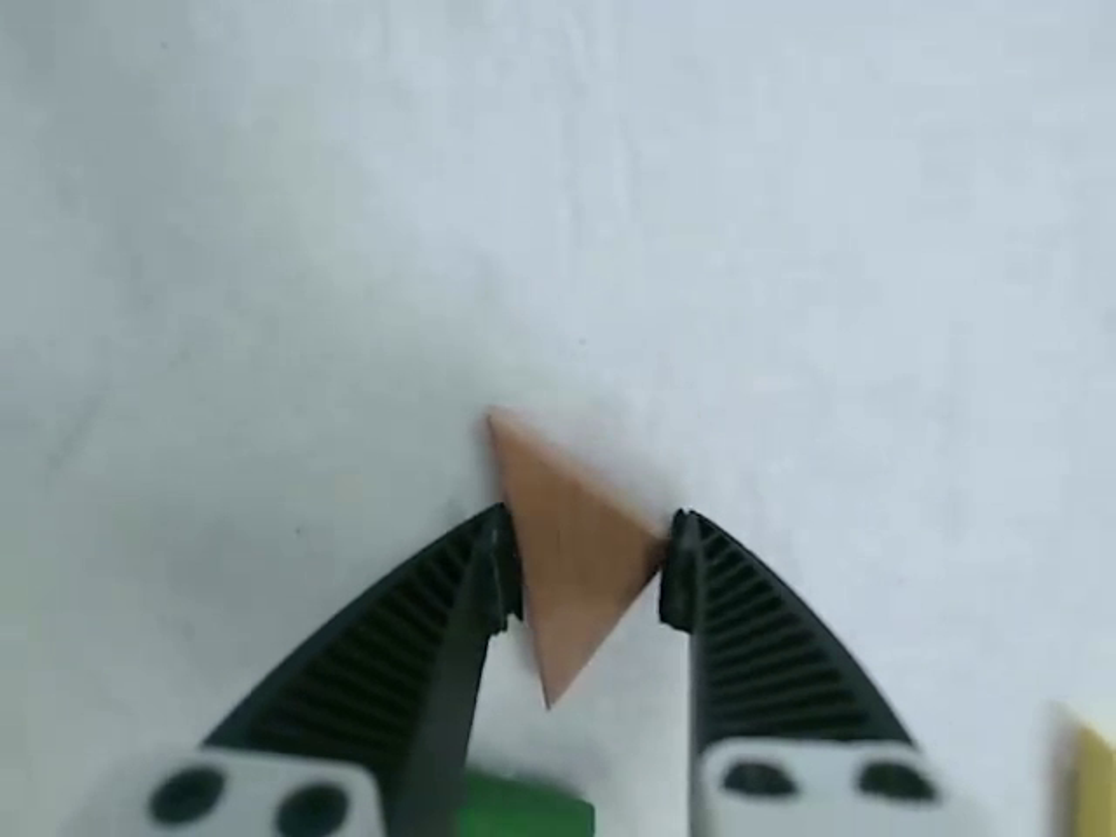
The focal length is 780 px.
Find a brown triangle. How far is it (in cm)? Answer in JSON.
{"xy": [590, 553], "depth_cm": 12.3}
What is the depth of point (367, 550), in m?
0.127
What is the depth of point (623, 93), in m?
0.111
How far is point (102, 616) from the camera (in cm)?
13.0
